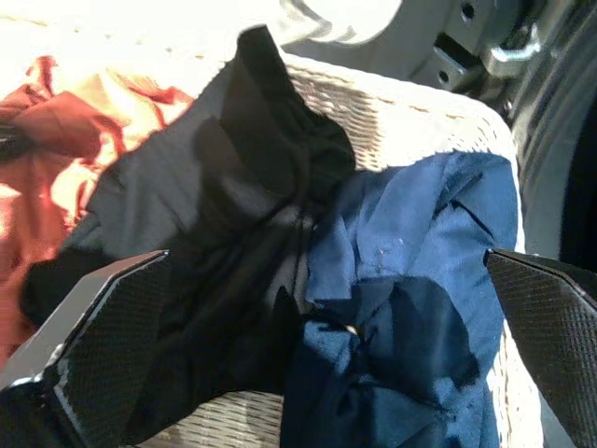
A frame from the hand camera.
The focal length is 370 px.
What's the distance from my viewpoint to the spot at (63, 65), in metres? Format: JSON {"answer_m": 0.293}
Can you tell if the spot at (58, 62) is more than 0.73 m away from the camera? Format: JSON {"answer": false}
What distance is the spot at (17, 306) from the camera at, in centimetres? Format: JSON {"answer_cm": 23.1}
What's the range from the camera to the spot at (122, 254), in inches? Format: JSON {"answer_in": 9.0}
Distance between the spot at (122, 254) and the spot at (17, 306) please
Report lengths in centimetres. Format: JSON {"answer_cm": 7.6}
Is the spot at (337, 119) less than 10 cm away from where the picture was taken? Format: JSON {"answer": false}
